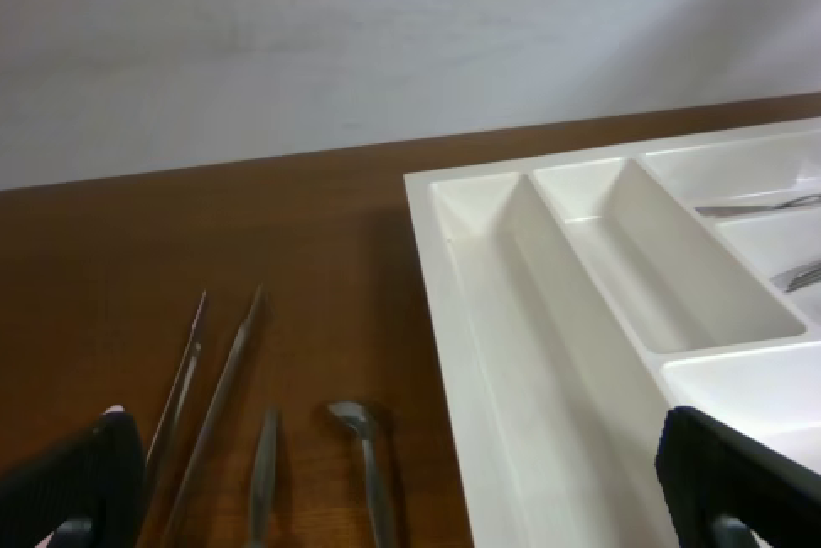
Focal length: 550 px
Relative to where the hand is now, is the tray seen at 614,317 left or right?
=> Easy: right.
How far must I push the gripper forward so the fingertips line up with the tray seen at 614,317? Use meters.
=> Something like 0.16 m.
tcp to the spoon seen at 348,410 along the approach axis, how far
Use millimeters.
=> 160 mm or so.
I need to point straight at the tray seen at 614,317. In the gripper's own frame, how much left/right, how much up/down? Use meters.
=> In the gripper's own frame, pointing the fingers straight at the tray seen at 614,317 calls for a shift of 0.11 m to the right and 0.08 m down.
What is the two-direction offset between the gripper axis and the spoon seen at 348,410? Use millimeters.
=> Go 31 mm to the left and 142 mm down.
